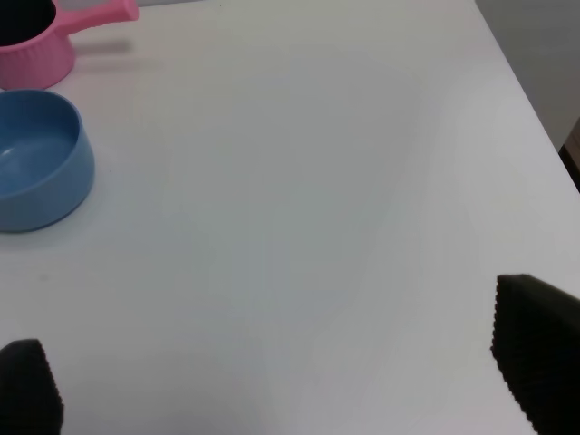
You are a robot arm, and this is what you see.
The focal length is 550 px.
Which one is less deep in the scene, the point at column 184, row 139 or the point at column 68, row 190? The point at column 68, row 190
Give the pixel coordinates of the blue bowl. column 36, row 164
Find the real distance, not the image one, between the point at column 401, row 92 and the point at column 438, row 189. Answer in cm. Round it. 12 centimeters
